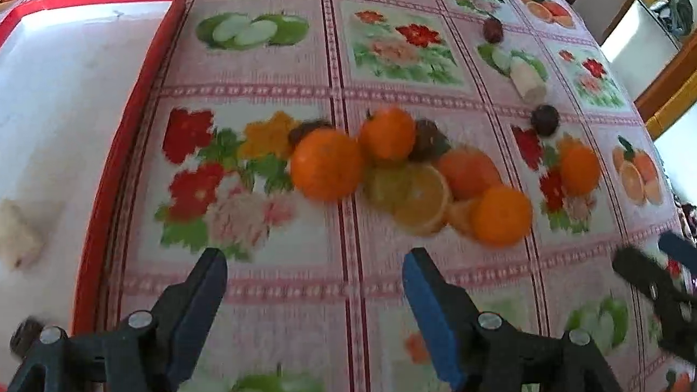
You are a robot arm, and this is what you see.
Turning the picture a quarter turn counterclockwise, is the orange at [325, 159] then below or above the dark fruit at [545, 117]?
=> below
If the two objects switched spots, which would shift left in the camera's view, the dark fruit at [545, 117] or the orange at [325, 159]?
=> the dark fruit
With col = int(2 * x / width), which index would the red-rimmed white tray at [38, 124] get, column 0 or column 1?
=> column 0
